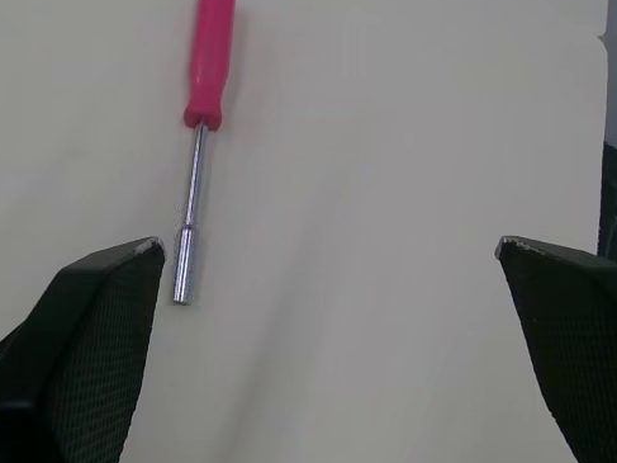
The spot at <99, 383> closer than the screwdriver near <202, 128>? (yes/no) Yes.
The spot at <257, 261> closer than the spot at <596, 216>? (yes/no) Yes.
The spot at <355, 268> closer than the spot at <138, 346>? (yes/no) No.
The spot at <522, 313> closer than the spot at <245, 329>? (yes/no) Yes.
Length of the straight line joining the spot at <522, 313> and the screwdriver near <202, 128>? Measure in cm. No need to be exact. 18 cm.
